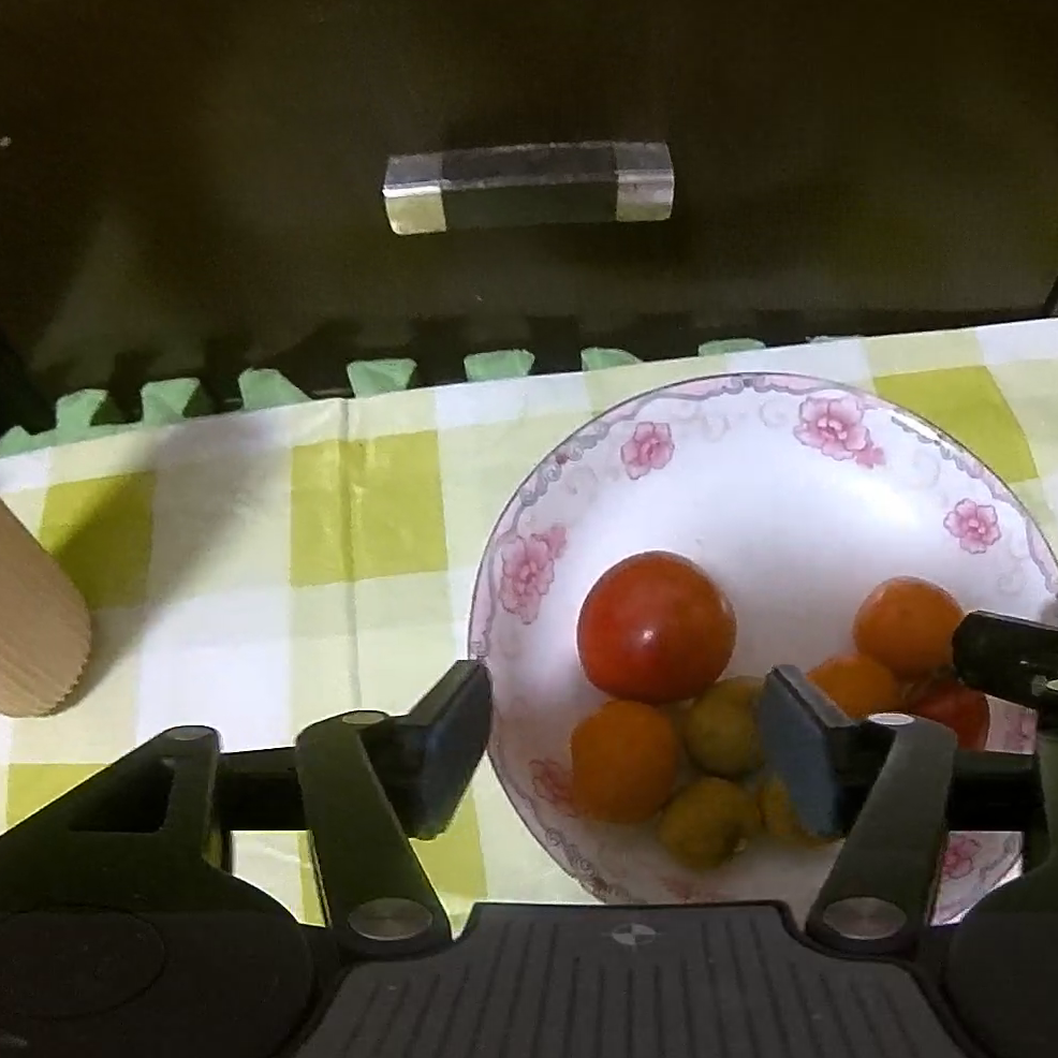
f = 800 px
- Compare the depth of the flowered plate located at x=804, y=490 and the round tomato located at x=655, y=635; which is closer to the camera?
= round tomato
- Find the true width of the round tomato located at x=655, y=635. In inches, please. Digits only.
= 1.7
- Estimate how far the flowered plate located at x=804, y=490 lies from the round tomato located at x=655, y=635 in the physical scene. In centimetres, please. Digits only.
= 9.1
